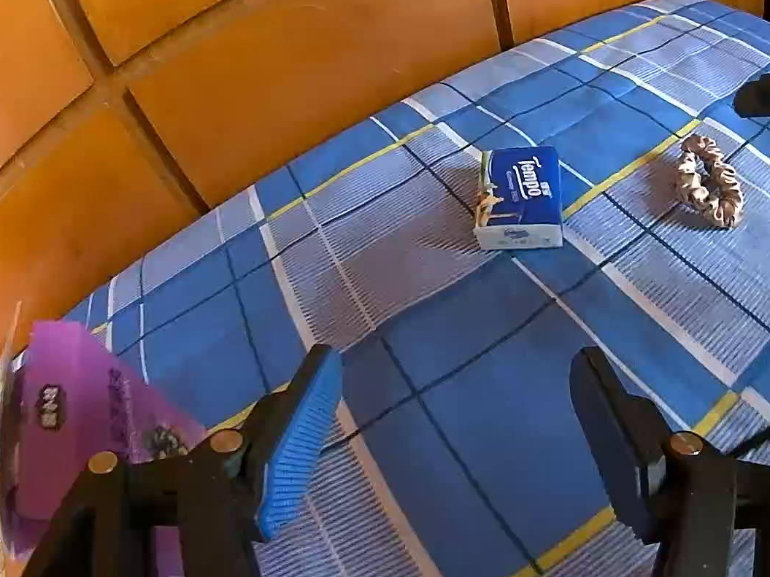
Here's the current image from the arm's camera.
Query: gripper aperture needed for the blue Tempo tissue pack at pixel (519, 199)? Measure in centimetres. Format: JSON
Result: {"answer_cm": 5.2}
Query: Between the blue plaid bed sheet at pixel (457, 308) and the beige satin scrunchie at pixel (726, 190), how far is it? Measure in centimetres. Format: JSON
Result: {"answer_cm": 19.6}
